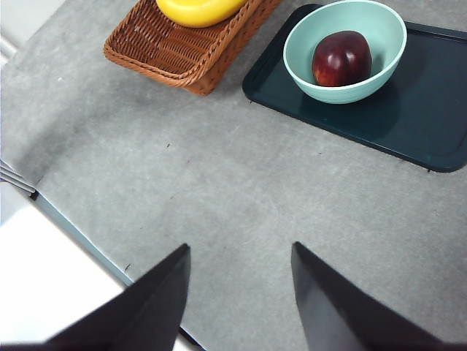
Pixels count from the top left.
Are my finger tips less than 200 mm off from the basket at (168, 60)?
No.

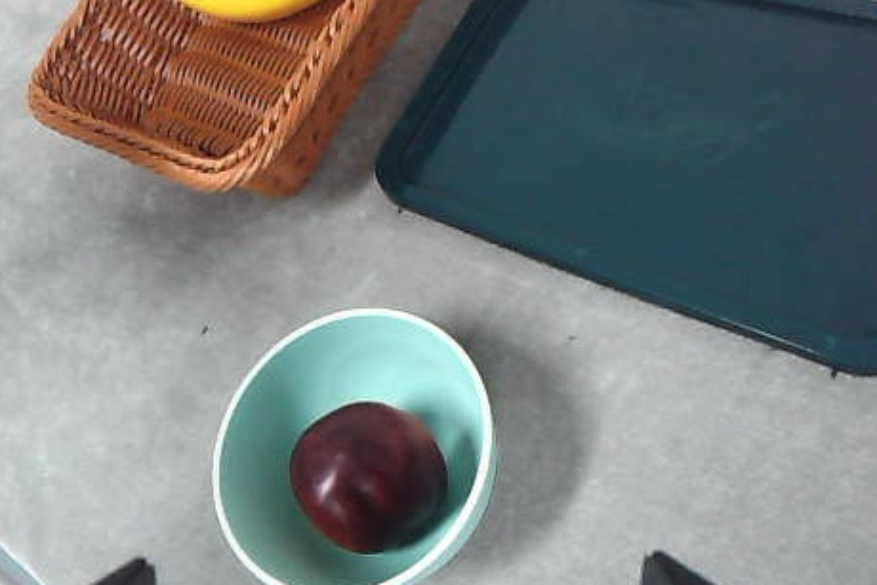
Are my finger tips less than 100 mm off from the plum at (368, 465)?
No.

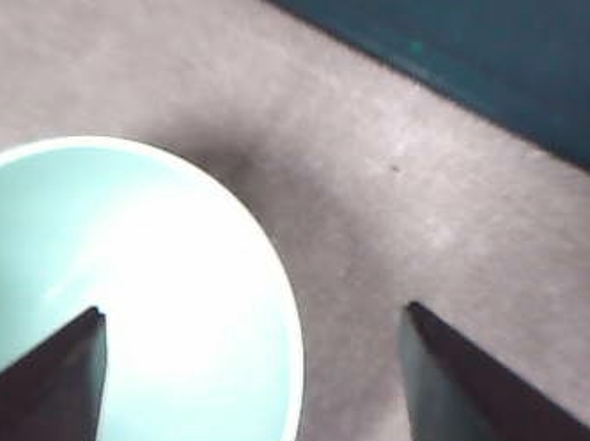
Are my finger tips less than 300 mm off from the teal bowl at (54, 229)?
Yes.

